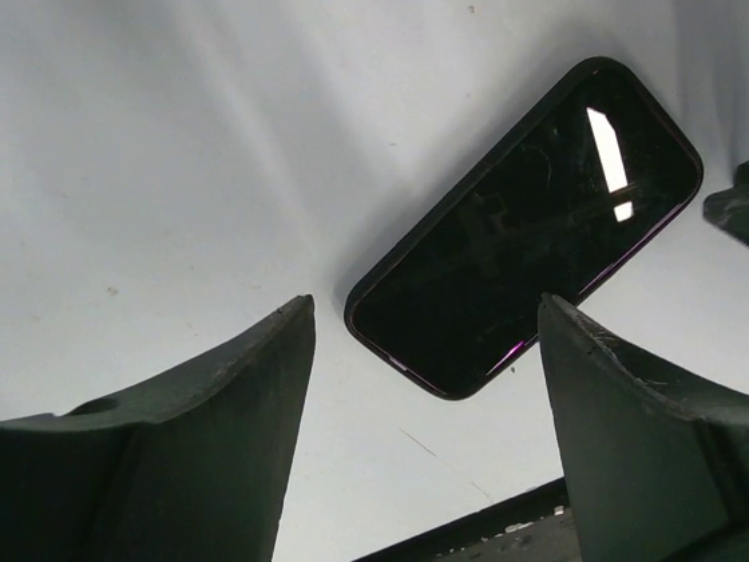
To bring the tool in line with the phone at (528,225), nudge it right.
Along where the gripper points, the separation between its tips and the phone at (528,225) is 5.7 centimetres.
